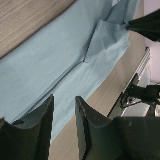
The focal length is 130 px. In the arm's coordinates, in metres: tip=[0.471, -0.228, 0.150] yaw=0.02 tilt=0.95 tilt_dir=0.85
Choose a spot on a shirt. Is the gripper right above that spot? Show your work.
Shirt: at (44, 66)
Going straight down, the gripper lands at: (17, 78)
Gap right in the picture ≈ 0.061 m
Gap up in the picture ≈ 0.017 m
Picture right, in the arm's axes = (cos(yaw), sin(yaw)) = (cos(0.02), sin(0.02)) = (1.000, 0.020)
Picture up, in the arm's axes = (-sin(yaw), cos(yaw)) = (-0.020, 1.000)
Move = gap right × picture right + gap up × picture up = 0.061 × (1.000, 0.020) + 0.017 × (-0.020, 1.000) = (0.061, 0.018) m
Target = tip + move = (0.471, -0.228) + (0.061, 0.018) = (0.532, -0.210) m
Length of the move = √(0.061² + 0.018²) = 0.064 m
Lined up (within 0.02 m)? 0.064 ≥ 0.02, so no
